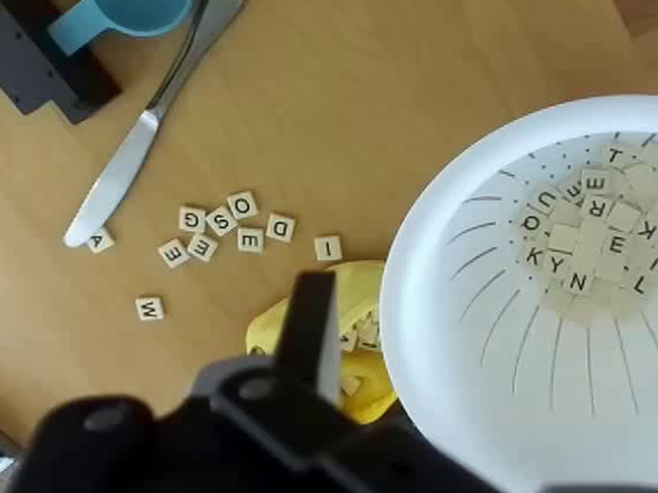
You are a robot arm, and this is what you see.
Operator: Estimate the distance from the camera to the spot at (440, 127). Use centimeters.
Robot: 59.0 cm
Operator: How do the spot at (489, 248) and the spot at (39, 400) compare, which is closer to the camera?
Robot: the spot at (489, 248)
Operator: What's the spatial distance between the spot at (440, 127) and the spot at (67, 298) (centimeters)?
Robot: 33.7 cm
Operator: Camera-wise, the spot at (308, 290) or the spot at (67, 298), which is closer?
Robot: the spot at (308, 290)
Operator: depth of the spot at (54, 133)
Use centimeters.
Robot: 65.3 cm
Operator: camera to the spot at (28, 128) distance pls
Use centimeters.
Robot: 65.7 cm
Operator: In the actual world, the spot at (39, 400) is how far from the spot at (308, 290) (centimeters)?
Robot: 67.8 cm
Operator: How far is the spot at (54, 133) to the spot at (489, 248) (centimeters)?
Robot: 33.2 cm
